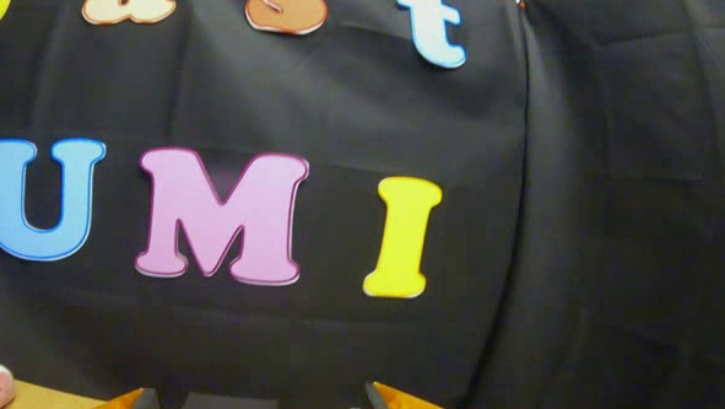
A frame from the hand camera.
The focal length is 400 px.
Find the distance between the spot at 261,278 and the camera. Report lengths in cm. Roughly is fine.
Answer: about 79 centimetres
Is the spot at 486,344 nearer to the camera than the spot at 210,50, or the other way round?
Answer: the spot at 210,50
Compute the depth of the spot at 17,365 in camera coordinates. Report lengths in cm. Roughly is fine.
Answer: about 60 centimetres
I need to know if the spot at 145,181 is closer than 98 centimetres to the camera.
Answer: yes
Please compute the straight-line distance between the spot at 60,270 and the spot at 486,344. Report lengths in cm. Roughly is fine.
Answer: about 104 centimetres
